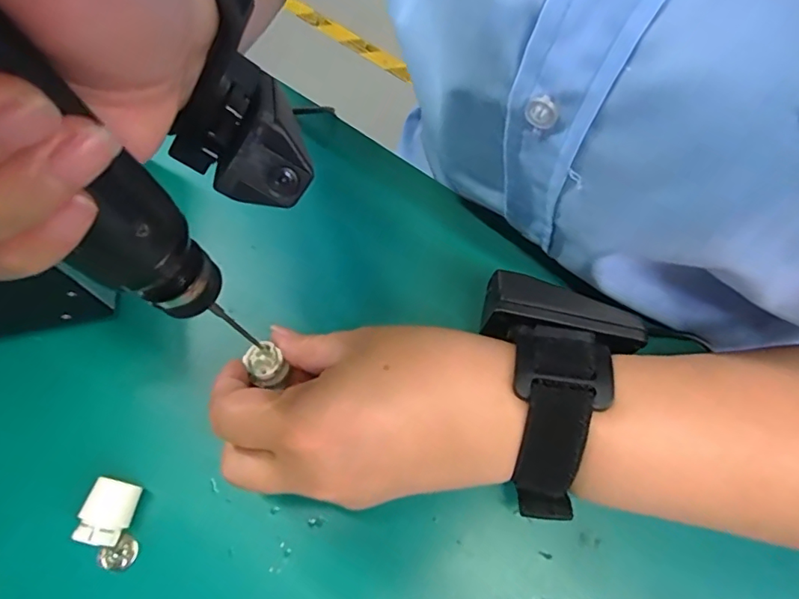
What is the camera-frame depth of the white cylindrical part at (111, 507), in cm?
23.8
